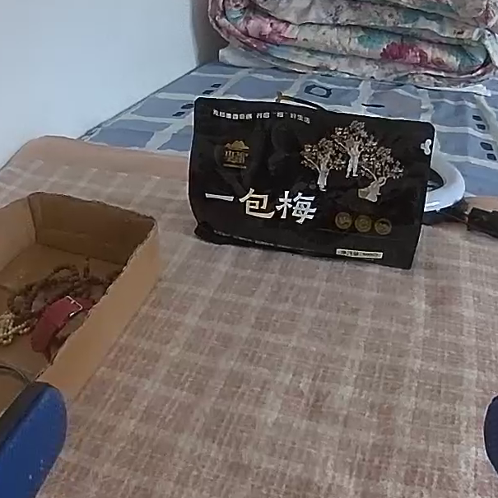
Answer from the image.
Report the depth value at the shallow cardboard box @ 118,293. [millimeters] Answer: I'd estimate 387 mm.
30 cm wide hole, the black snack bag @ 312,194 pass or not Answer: yes
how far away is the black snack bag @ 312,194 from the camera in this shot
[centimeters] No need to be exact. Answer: Close to 50 cm.
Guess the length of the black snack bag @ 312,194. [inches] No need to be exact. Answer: 9 in or so.
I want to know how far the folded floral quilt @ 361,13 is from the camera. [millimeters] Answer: 1117 mm.
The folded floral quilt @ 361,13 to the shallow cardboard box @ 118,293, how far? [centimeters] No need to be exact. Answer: Close to 99 cm.
